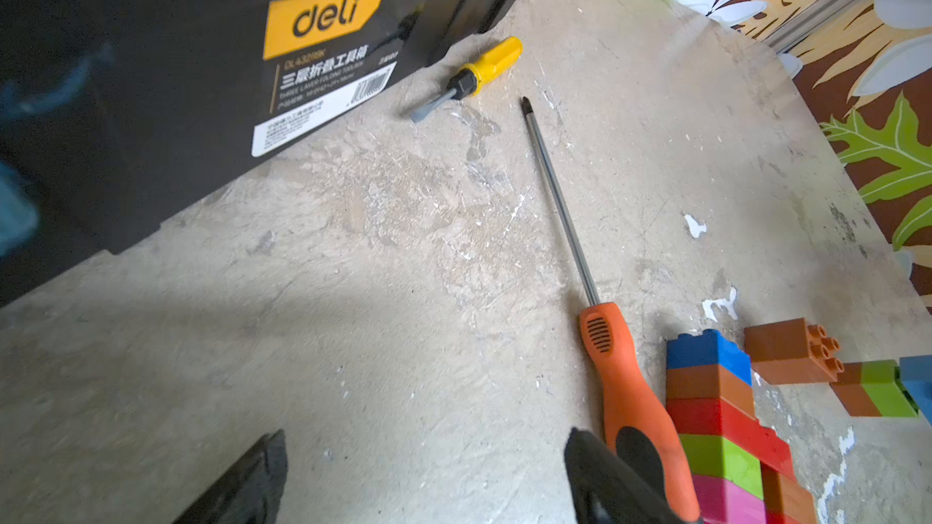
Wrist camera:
1. Which is nearer to the fingertips of the gripper, the orange-handled screwdriver seen at column 640, row 433 or the pink lego brick? Use a full sentence.
Comparing the orange-handled screwdriver seen at column 640, row 433 with the pink lego brick, the fingertips are nearer to the orange-handled screwdriver.
2. Gripper aimed at the yellow-handled screwdriver seen at column 478, row 72, within 50 mm?
no
3. Forward distance along the gripper's axis, fingertips to the yellow-handled screwdriver seen at column 478, row 72? Use a full sentence.
The fingertips would draw level with the yellow-handled screwdriver seen at column 478, row 72 after a forward move of 184 mm.
